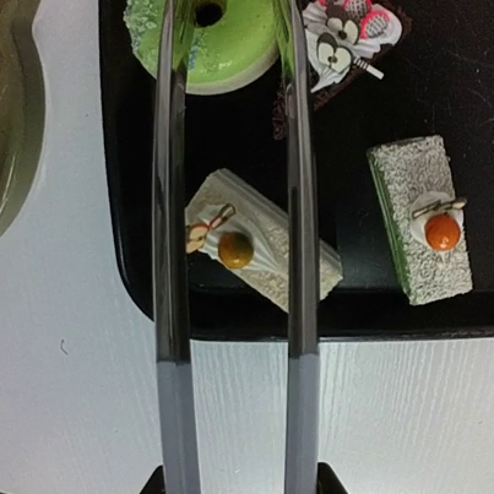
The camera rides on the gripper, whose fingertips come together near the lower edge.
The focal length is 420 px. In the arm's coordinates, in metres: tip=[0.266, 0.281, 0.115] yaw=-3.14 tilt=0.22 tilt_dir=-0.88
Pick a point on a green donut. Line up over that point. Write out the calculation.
Green donut: pixel (234, 49)
Going straight down, the gripper lands at: (273, 327)
Offset right in the picture ~ -0.014 m
Offset up in the picture ~ 0.114 m
Picture right, in the arm's axes = (cos(yaw), sin(yaw)) = (cos(-3.14), sin(-3.14)) = (-1.000, -0.002)
Picture up, in the arm's axes = (-sin(yaw), cos(yaw)) = (0.002, -1.000)
Move = offset right * picture right + offset up * picture up = -0.014 * (-1.000, -0.002) + 0.114 * (0.002, -1.000) = (0.014, -0.114) m
Goal = tip + move = (0.266, 0.281) + (0.014, -0.114) = (0.280, 0.167) m
Distance to move = sqrt(0.014**2 + (-0.114)**2) = 0.115 m
Lined up before moving (within 0.02 m)? 0.115 >= 0.02, so no
